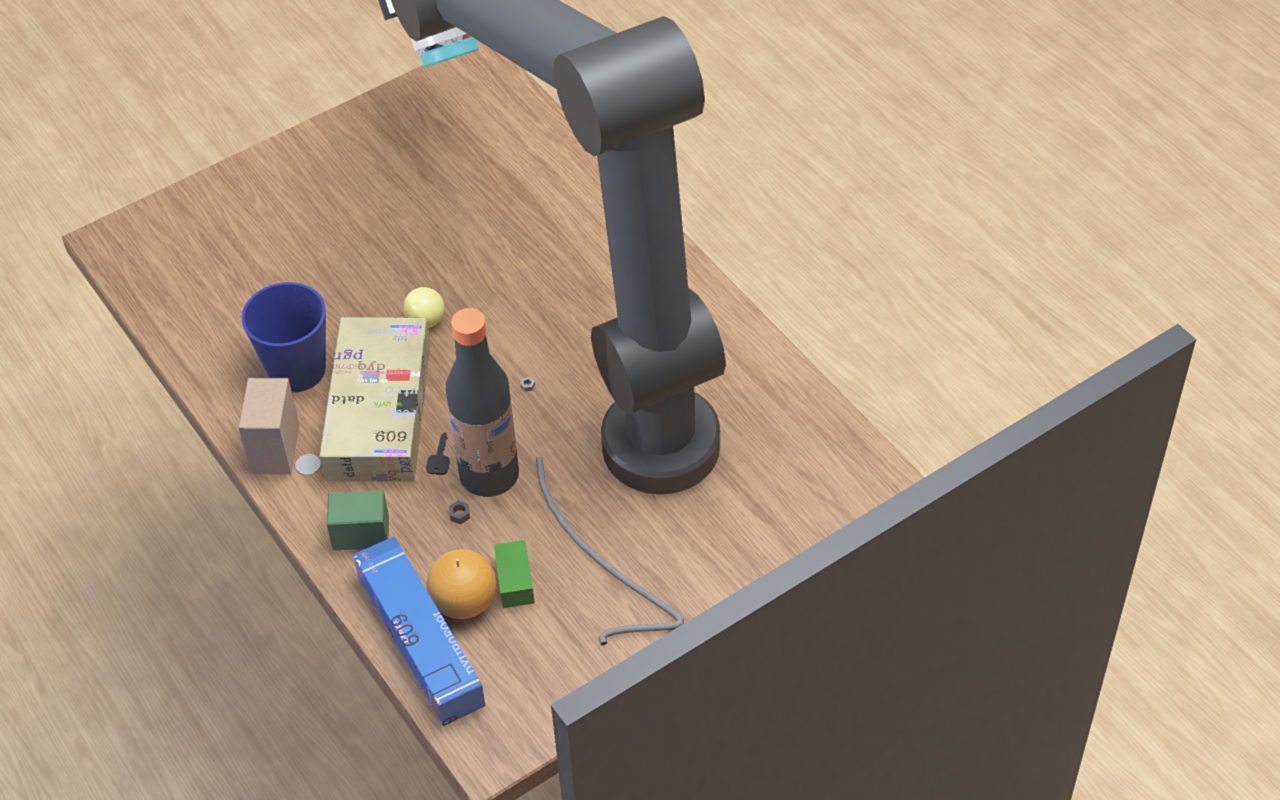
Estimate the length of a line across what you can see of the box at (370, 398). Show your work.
Real size ≈ 9.6 cm
Edge pixels: (329, 394), (423, 404)
Apparent size = √((423 - 329)² + (404 - 394)²) = 95 px
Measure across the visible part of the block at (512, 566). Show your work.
Real size ≈ 6.3 cm
Edge pixels: (509, 542), (518, 605)
Apparent size = √((518 - 509)² + (605 - 542)²) = 64 px
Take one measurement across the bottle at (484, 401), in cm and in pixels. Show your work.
Real size ≈ 5.9 cm
Edge pixels: (448, 407), (510, 397)
Apparent size = √((510 - 448)² + (407 - 397)²) = 63 px
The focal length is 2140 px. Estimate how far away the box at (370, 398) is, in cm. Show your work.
Distance = focal length · real size / apparent size = 2140 · 9.6 / 95 = 216.3 cm
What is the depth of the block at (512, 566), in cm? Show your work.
Distance = focal length · real size / apparent size = 2140 · 6.3 / 64 = 210.7 cm
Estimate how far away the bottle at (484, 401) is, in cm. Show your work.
Distance = focal length · real size / apparent size = 2140 · 5.9 / 63 = 200.4 cm
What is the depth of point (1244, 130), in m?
3.308
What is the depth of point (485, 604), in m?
1.992
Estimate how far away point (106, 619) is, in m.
2.804
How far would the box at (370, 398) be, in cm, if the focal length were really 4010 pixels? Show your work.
Distance = focal length · real size / apparent size = 4010 · 9.6 / 95 = 405.2 cm
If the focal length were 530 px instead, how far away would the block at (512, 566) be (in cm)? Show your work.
Distance = focal length · real size / apparent size = 530 · 6.3 / 64 = 52.2 cm
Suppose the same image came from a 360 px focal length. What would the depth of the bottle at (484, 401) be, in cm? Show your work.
Distance = focal length · real size / apparent size = 360 · 5.9 / 63 = 33.7 cm
